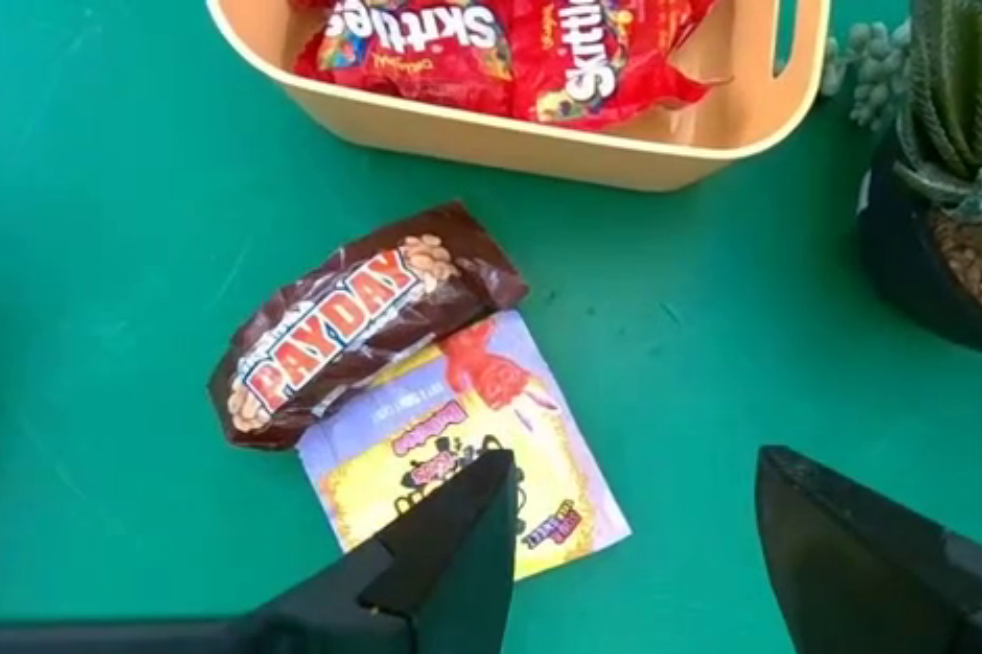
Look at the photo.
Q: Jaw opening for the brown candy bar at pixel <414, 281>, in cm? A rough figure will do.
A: 3
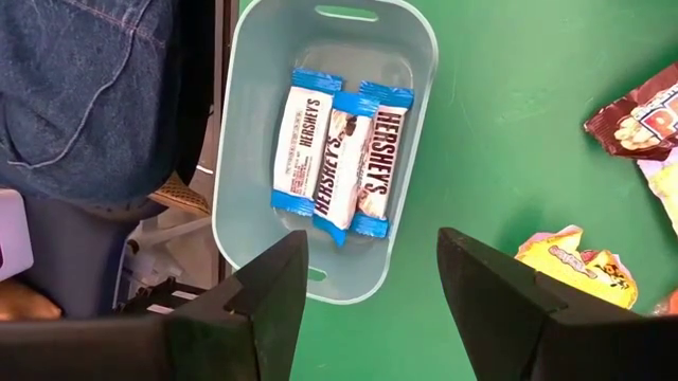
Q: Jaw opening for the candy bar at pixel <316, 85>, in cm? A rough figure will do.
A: 3
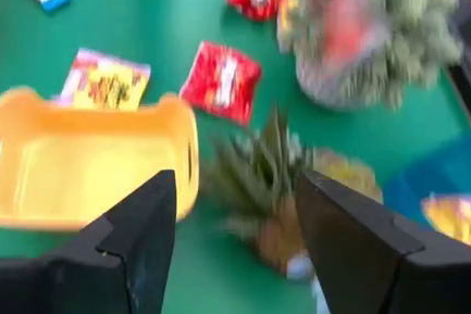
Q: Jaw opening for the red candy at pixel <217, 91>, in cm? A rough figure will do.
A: 7
